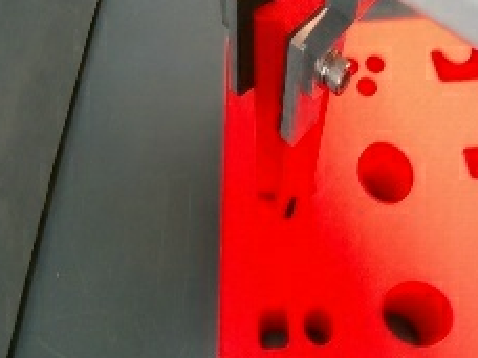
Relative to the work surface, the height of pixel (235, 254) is 5 centimeters.
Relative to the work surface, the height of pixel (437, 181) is 5 centimeters.
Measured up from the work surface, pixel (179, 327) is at 0 centimeters.
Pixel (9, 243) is 2 centimeters above the work surface.
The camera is 24 centimeters above the work surface.
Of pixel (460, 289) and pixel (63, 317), pixel (460, 289) is higher.
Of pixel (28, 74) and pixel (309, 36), pixel (309, 36) is higher.
